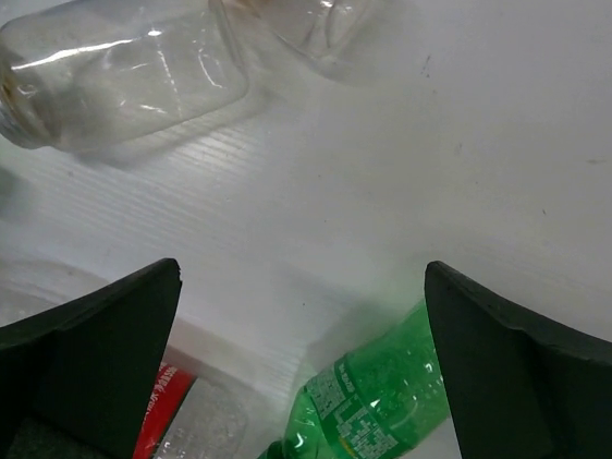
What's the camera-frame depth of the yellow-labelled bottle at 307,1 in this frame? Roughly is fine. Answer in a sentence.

The z-distance from the camera to the yellow-labelled bottle at 307,1 is 10in.

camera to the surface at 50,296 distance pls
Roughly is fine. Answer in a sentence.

The distance from the camera to the surface at 50,296 is 11in.

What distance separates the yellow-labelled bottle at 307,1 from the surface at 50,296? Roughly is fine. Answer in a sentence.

The surface at 50,296 lies at a distance from the yellow-labelled bottle at 307,1 of about 10in.

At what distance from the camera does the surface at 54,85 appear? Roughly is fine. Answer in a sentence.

The camera sees the surface at 54,85 at a depth of 8in.

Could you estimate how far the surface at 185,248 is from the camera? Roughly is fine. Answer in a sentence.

Along the camera's viewing axis, the surface at 185,248 is 11in out.

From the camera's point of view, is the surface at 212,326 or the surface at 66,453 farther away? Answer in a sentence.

Checking the surface at 66,453 against the surface at 212,326, the farther from the camera turns out to be the surface at 212,326.

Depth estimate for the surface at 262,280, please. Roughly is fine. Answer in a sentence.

The camera depth at the surface at 262,280 is 11in.

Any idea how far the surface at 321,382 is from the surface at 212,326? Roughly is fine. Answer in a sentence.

The 3D distance between the surface at 321,382 and the surface at 212,326 comes to 3in.

